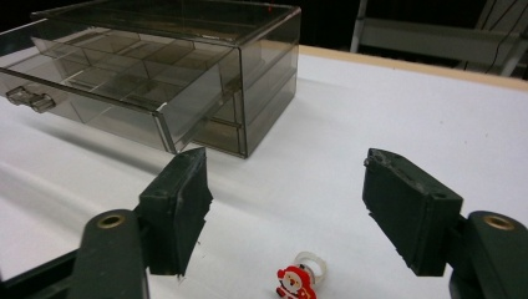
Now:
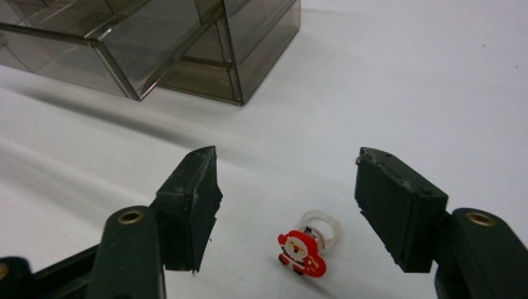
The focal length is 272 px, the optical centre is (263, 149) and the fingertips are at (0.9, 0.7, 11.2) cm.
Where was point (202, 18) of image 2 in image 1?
[224, 89]
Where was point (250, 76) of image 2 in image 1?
[254, 134]
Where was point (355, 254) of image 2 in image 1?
[339, 290]
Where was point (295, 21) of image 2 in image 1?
[291, 89]
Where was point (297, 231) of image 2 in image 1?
[294, 266]
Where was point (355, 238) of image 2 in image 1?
[339, 277]
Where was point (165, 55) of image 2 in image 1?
[198, 116]
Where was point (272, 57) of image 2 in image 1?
[271, 119]
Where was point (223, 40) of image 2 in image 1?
[237, 107]
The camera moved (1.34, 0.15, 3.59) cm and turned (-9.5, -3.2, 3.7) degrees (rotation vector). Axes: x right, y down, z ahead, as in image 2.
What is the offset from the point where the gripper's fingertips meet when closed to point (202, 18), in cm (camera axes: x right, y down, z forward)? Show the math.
Same point in image 1: (224, 89)
Lens distortion: small
With the camera's turn undone = (224, 89) rotated by (9.5, 3.2, -3.7) degrees = (232, 42)
Shift in x = 232 - 202 = 30 px
Pixels from centre = 232 - 263 = -31 px
Depth = (focal length * move right - pixels from centre * move ahead) / shift = (272 * 1.34 - (-31) * 3.59) / 30 = (364.48 - (-111.29)) / 30 = 475.77 / 30 = 15.9 cm
Right of the camera = (x - centre x) * depth / focal length = (202 - 263) * 15.9 / 272 = -3.6 cm
Down from the camera = (y - centre y) * depth / focal length = (18 - 149) * 15.9 / 272 = -7.7 cm
Offset = (right, down, depth) - fingertips = (-3.6, -7.7, 15.9) - (0.9, 0.7, 11.2) = (-4.5, -8.4, 4.7) cm
If I closed now, would that point be between the fingertips? no
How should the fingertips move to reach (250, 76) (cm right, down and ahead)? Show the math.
Same point in image 1: (254, 134)
Lens distortion: small, but the point shifts too little to triangulate reliably
Depth by eye ≈ 20.9 cm
Right of the camera = (x - centre x) * depth / focal length = (250 - 263) * 20.9 / 272 = -1.0 cm
Down from the camera = (y - centre y) * depth / focal length = (76 - 149) * 20.9 / 272 = -5.6 cm
Offset = (right, down, depth) - fingertips = (-1.0, -5.6, 20.9) - (0.9, 0.7, 11.2) = (-1.9, -6.3, 9.7) cm
If I closed now, would that point be between the fingertips? no
